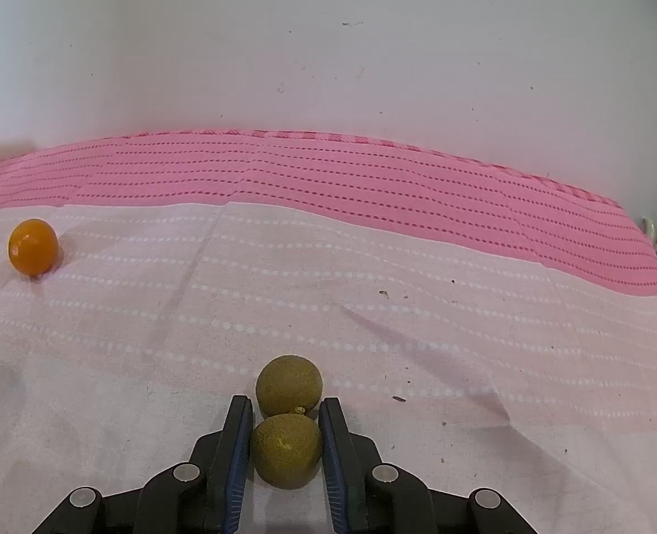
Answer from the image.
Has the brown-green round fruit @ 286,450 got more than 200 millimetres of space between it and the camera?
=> Nope
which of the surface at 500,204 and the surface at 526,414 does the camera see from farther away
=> The surface at 500,204
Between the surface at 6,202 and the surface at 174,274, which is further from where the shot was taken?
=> The surface at 6,202
